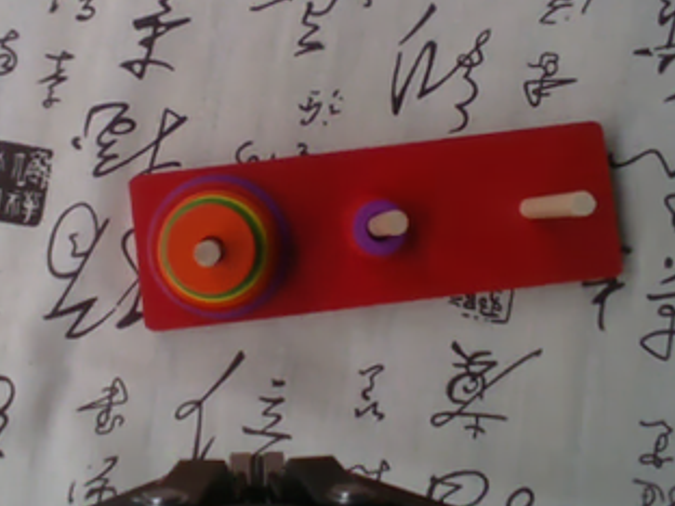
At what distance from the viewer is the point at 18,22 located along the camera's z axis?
0.364 m

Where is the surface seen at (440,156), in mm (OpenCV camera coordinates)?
(38, -36, 365)

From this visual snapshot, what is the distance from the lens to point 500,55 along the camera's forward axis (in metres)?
0.376

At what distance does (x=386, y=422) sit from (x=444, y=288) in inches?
2.19

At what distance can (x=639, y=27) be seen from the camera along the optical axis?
14.87 inches

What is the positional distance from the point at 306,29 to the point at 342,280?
0.097m

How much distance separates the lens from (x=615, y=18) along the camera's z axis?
377 millimetres

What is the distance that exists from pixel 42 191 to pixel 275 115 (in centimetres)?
9.4

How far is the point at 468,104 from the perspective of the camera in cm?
37.6

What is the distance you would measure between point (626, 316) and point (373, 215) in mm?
109

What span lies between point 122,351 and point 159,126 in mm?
87

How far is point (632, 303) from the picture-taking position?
380mm

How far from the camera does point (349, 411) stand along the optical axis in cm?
37.3

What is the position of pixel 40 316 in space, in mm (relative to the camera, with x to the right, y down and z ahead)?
(-112, 24, 365)

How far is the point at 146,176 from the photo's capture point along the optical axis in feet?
1.176

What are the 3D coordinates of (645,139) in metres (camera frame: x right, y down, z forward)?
(0.117, -0.044, 0.380)

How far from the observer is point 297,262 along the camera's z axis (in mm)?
361

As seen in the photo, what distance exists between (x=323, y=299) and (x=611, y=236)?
0.108m
